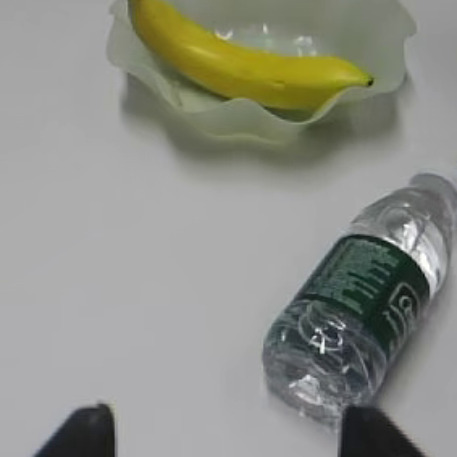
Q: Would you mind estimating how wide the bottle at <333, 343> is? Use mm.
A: 56 millimeters
